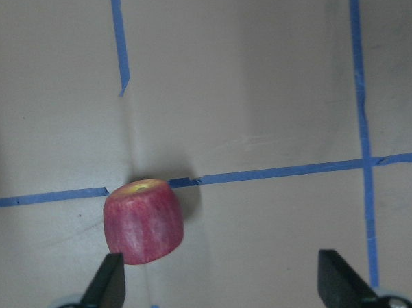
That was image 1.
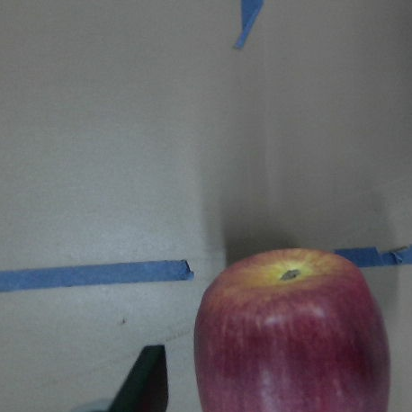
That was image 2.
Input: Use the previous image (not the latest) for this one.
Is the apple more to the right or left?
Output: left
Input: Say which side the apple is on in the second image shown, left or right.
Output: right
